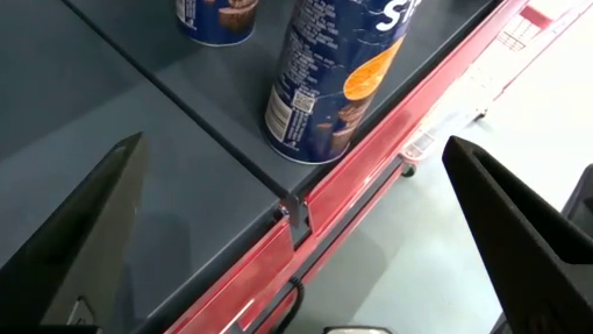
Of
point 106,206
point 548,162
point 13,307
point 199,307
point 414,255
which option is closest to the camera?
point 13,307

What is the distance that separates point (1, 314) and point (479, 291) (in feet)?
4.781

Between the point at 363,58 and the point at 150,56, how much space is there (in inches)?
6.87

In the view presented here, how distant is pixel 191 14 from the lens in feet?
0.948

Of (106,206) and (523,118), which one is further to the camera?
(523,118)

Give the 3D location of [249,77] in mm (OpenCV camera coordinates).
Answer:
(-37, -70, 298)

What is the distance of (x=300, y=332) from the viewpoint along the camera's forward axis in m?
1.055

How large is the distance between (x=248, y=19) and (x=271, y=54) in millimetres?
33

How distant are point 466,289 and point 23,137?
4.449ft

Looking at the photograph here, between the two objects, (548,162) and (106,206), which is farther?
(548,162)

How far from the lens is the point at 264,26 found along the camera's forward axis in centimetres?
33.5

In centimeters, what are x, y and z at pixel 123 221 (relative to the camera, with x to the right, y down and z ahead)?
(-4.5, 1.4, 9.8)

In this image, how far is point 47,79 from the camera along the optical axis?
255 millimetres

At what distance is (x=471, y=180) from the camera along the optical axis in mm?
117

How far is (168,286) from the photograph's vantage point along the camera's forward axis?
201 millimetres

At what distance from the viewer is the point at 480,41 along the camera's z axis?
17.34 inches

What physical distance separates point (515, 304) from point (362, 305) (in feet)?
3.708

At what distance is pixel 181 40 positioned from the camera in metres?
0.304

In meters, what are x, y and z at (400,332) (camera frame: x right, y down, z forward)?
(0.303, 0.486, 1.152)

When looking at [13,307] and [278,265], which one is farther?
[278,265]

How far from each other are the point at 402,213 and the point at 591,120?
100.6cm

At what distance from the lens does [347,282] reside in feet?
3.860

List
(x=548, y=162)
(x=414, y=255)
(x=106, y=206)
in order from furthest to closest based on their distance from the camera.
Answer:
(x=548, y=162), (x=414, y=255), (x=106, y=206)
